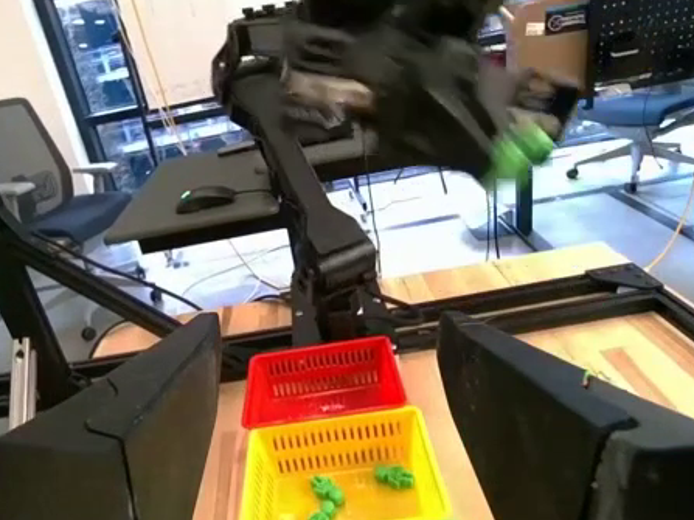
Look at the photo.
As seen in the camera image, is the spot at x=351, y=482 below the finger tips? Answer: Yes.
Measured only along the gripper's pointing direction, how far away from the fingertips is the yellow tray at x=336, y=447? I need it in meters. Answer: Estimated 0.26 meters.
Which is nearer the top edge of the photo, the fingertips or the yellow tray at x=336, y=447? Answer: The fingertips are closer to the top edge than the yellow tray at x=336, y=447.
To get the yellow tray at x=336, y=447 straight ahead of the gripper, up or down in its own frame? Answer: It's down in the gripper's frame.
